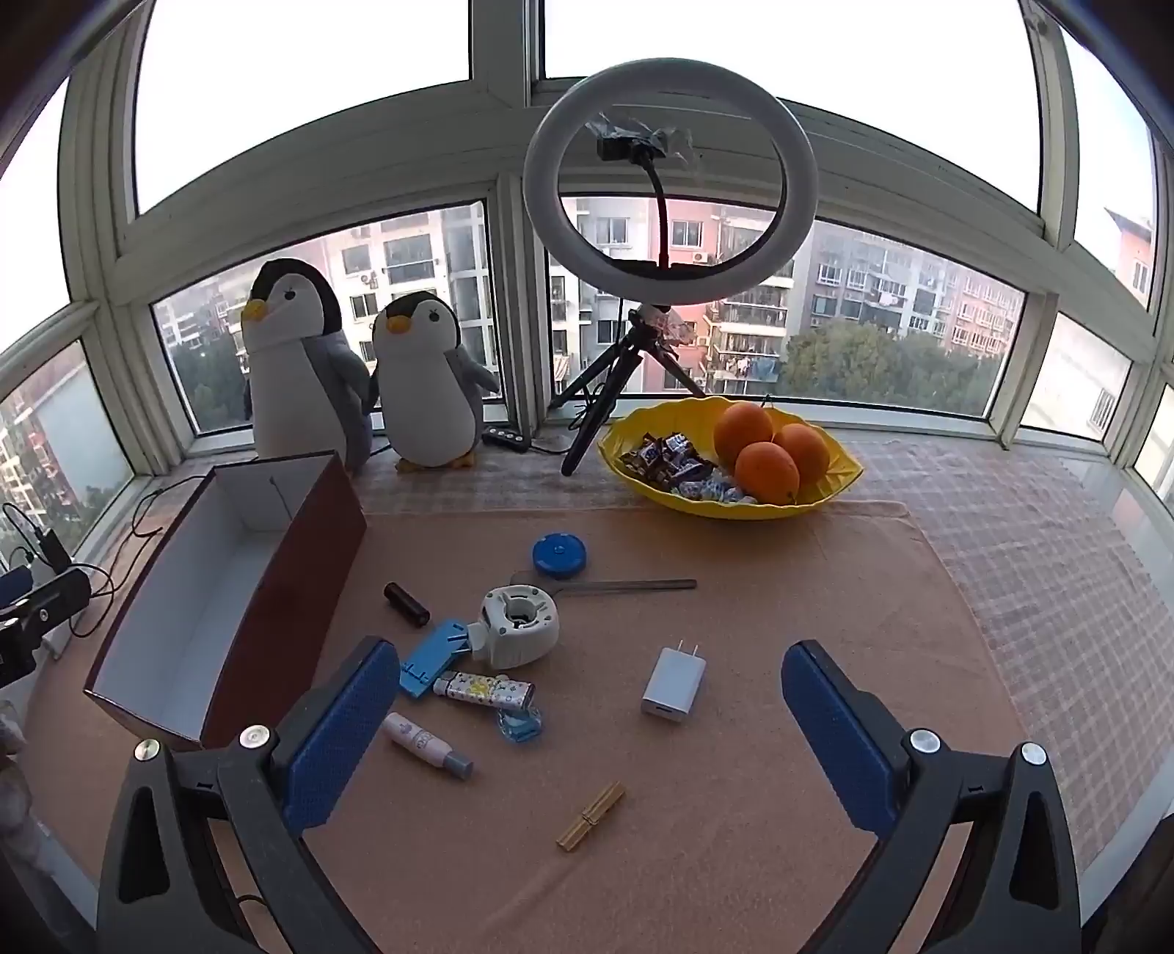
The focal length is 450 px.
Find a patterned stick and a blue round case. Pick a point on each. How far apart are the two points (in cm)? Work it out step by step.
Patterned stick: at (483, 690), depth ≈ 30.3 cm
Blue round case: at (559, 553), depth ≈ 41.7 cm
Offset across the image ≈ 10.3 cm
Depth offset = 41.7 - 30.3 = 11.4 cm
Total distance = sqrt(offset across the image^2 + depth offset^2) = sqrt(10.3^2 + 11.4^2) = 15.4 cm
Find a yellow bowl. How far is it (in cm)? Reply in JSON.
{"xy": [837, 483], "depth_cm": 47.4}
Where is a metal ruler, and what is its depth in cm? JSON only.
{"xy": [630, 585], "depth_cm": 40.1}
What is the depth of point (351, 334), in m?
0.538
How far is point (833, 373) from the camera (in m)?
0.628
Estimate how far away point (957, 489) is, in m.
0.512
